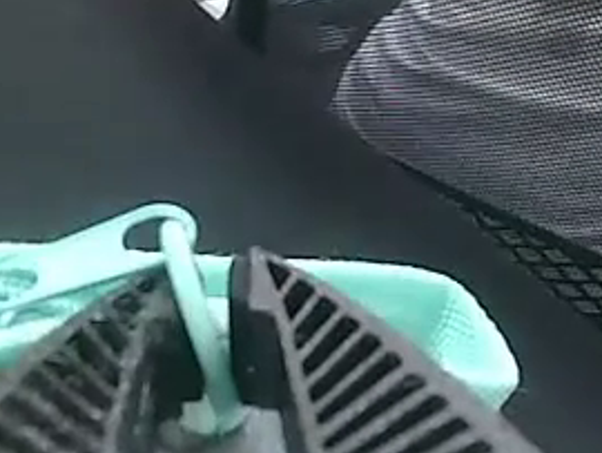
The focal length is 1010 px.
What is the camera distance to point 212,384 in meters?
0.124

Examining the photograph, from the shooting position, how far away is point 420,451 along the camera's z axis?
0.093 m

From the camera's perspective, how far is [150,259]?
4.90 inches

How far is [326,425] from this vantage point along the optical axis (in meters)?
0.098

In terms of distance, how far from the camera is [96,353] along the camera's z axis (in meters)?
0.106

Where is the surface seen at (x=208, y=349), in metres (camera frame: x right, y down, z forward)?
(-0.011, 0.014, 0.120)

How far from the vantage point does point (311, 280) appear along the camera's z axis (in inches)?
4.70

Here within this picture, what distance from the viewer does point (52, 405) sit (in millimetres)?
98

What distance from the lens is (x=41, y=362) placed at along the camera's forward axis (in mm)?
102

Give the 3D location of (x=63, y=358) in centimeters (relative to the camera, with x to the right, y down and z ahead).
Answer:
(-2.4, 1.3, 10.4)

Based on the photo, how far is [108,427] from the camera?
0.317ft
